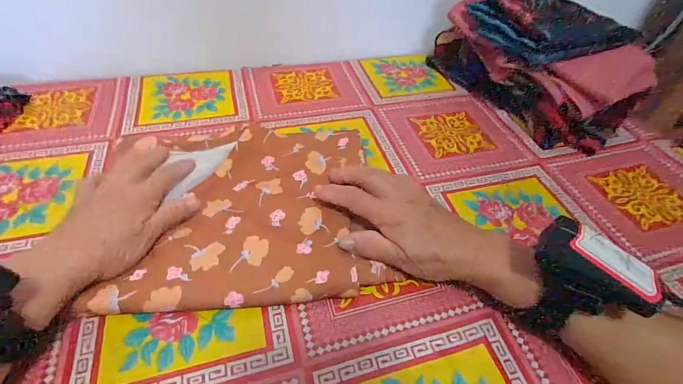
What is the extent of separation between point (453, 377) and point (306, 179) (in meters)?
0.216

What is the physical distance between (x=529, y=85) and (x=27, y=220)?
1.881ft

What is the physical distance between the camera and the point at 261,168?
37.0cm

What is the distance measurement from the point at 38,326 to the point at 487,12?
0.556 meters

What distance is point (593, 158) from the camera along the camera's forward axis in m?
0.423

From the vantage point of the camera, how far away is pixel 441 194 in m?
0.373

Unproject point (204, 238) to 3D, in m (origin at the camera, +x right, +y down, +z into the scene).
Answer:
(-0.119, 0.040, 0.300)

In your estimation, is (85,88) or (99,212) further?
(85,88)

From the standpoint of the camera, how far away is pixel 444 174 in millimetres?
393

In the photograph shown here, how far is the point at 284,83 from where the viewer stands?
0.500 m

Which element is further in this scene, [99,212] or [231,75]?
[231,75]

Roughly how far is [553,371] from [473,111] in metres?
0.330

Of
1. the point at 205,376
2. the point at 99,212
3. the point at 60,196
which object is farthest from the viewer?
the point at 60,196

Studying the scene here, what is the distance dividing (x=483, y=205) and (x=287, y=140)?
0.222 meters

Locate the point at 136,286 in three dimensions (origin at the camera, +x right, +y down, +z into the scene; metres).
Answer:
(-0.156, 0.072, 0.265)

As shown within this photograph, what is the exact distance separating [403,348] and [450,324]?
0.144ft

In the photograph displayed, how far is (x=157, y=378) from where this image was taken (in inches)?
9.68

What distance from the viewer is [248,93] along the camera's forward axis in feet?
1.561

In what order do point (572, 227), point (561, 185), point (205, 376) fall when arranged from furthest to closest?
point (561, 185)
point (205, 376)
point (572, 227)

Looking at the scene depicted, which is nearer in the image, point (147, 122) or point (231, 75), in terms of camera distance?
point (147, 122)

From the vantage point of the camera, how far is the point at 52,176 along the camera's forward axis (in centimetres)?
36.1

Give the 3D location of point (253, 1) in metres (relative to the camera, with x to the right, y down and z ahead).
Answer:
(-0.166, -0.361, 0.657)

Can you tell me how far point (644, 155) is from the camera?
0.424 m
